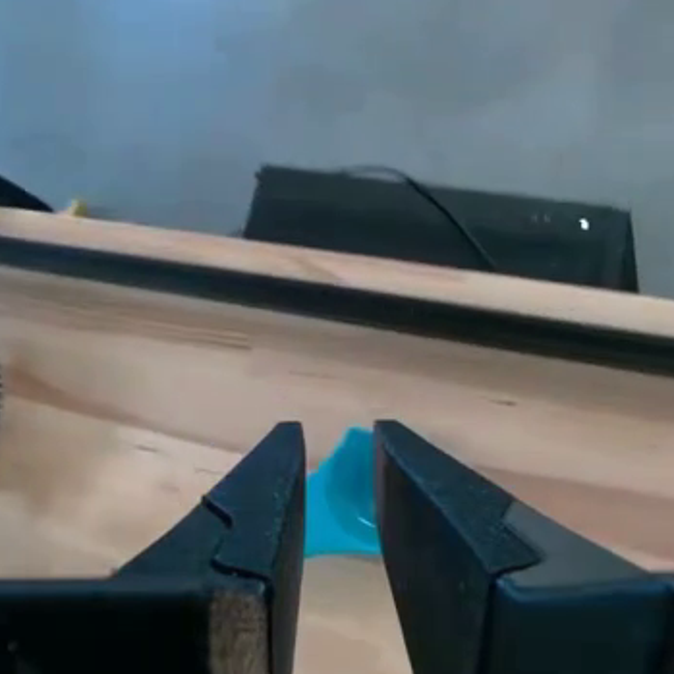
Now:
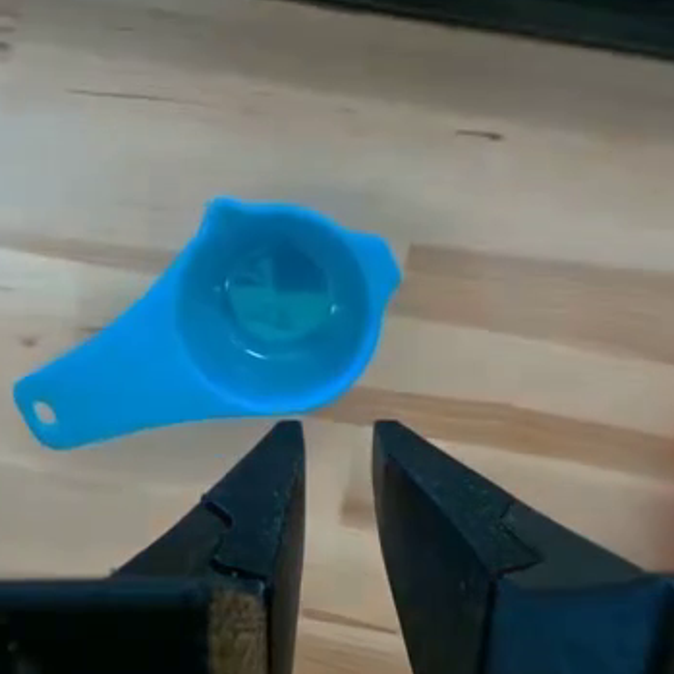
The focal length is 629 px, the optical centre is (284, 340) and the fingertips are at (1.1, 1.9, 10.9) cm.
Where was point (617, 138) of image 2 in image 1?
[584, 408]
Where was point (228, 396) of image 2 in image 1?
[349, 540]
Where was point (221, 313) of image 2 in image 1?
[348, 492]
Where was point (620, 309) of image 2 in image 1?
[600, 511]
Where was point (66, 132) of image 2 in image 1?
[274, 391]
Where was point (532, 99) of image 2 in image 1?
[533, 385]
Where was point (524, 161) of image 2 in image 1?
[530, 418]
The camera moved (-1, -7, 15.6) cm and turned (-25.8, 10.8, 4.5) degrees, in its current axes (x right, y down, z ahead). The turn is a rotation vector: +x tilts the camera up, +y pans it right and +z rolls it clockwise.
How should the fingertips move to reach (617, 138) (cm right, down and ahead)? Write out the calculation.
In image 1: (584, 408)
Lens distortion: small
With the camera's turn undone = (584, 408) rotated by (25.8, -10.8, -4.5) degrees = (454, 101)
Parallax in x = 454 - 617 = -163 px
Pixels from centre = 454 - 284 = 170 px
Depth = (focal length · move right - pixels from centre · move ahead) / parallax = (629 · (-1) - 170 · 15.6) / (-163) = (-629 - 2652) / (-163) = -3281 / (-163) = 20.1 cm
Right of the camera = (x - centre x) · depth / focal length = (617 - 284) · 20.1 / 629 = 10.6 cm
Down from the camera = (y - centre y) · depth / focal length = (138 - 340) · 20.1 / 629 = -6.5 cm
From the fingertips = (right, down, depth) - fingertips = (10.6, -6.5, 20.1) - (1.1, 1.9, 10.9) = (9.5, -8.4, 9.2) cm
Between the fingers? no
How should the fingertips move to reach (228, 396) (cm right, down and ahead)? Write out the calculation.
In image 1: (349, 540)
Lens distortion: small
With the camera's turn undone = (349, 540) rotated by (25.8, -10.8, -4.5) degrees = (232, 248)
Parallax in y = 248 - 396 = -148 px
Pixels from centre = 248 - 340 = -92 px
Depth = (focal length · move down - pixels from centre · move ahead) / parallax = (629 · (-7) - (-92) · 15.6) / (-148) = (-4403 - (-1435.2)) / (-148) = -2967.8 / (-148) = 20.1 cm
Right of the camera = (x - centre x) · depth / focal length = (228 - 284) · 20.1 / 629 = -1.8 cm
Down from the camera = (y - centre y) · depth / focal length = (396 - 340) · 20.1 / 629 = 1.8 cm
From the fingertips = (right, down, depth) - fingertips = (-1.8, 1.8, 20.1) - (1.1, 1.9, 10.9) = (-2.9, -0.1, 9.2) cm
Between the fingers? no
